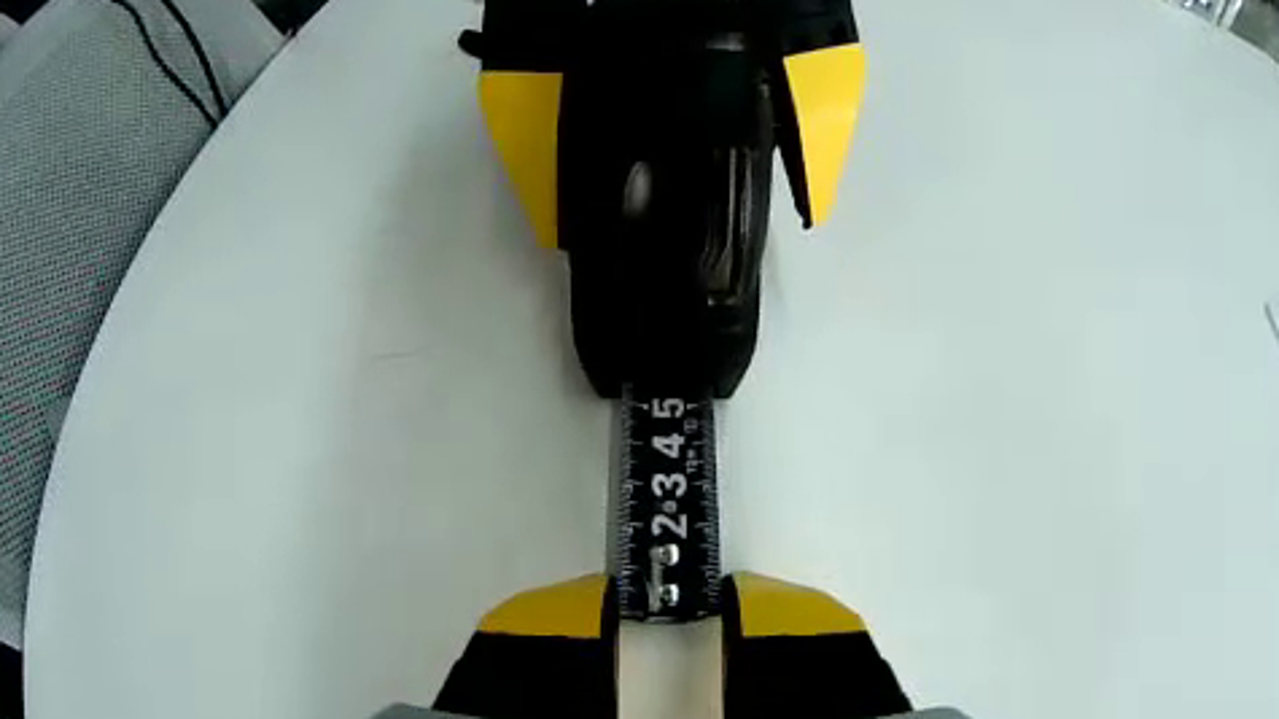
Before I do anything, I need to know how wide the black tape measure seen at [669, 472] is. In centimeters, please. 2.3
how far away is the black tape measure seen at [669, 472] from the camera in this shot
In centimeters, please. 12.6
